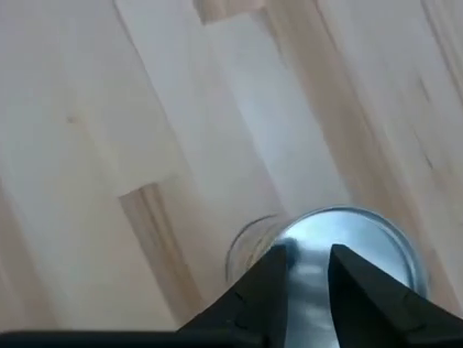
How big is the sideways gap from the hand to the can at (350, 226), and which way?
17 mm right
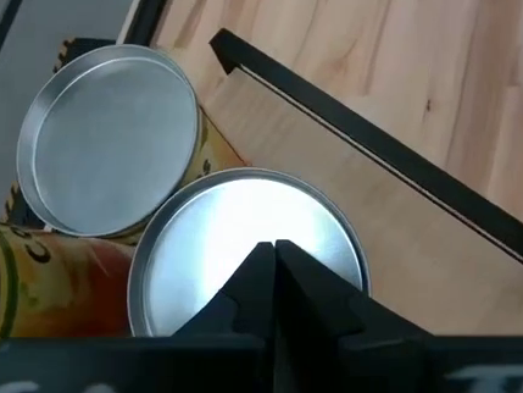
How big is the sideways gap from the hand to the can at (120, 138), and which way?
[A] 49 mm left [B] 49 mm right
A
